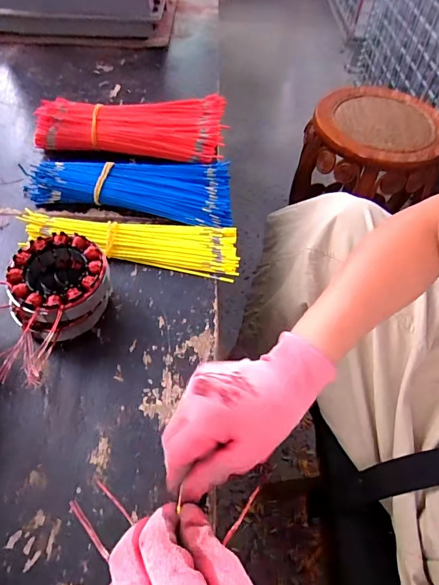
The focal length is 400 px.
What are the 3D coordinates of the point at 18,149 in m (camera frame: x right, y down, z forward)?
(-0.278, -0.199, 0.548)

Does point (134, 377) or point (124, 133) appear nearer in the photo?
point (134, 377)

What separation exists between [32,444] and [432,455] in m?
0.366

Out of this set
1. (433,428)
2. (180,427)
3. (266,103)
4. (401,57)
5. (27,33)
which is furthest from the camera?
(266,103)

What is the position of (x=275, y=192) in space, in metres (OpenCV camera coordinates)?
(0.184, -0.329, 1.304)

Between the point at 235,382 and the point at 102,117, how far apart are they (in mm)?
414

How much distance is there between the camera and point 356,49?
168.5 cm

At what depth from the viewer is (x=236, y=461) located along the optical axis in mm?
277

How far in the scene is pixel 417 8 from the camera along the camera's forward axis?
1.038 metres

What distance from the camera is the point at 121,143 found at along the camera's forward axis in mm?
522

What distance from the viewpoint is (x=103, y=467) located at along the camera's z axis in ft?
1.053

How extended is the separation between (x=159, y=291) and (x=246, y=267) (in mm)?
764

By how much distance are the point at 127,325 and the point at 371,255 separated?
0.242 m

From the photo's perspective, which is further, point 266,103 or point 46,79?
point 266,103

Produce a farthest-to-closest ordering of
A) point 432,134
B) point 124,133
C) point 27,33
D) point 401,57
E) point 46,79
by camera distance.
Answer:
point 401,57, point 432,134, point 27,33, point 46,79, point 124,133

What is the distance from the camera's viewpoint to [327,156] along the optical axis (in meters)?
0.915

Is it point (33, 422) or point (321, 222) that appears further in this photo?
point (321, 222)

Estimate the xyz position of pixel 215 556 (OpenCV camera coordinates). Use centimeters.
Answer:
(-0.3, 16.0, 23.9)

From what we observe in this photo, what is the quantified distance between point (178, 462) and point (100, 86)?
61.8 centimetres

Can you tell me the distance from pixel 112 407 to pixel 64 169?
29.9 centimetres

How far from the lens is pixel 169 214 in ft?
1.534

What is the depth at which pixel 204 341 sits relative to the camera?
1.266 ft

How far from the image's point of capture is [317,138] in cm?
93.4
